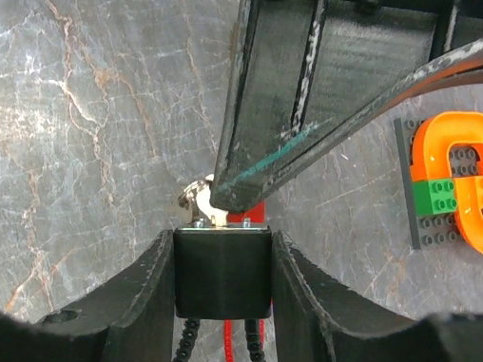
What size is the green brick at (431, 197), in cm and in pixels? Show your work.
True size ≈ 3.6 cm
Endpoints: (415, 200), (453, 194)
Size in pixels = sqrt((453 - 415)^2 + (200 - 194)^2) = 38 px
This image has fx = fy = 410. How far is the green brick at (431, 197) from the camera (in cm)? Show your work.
Distance = focal length * true size / size in pixels = 410 * 3.6 / 38 = 38.8 cm
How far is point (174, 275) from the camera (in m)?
0.123
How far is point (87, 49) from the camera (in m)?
0.292
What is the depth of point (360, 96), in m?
0.130
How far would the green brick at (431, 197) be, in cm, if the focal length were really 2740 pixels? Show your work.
Distance = focal length * true size / size in pixels = 2740 * 3.6 / 38 = 259.6 cm
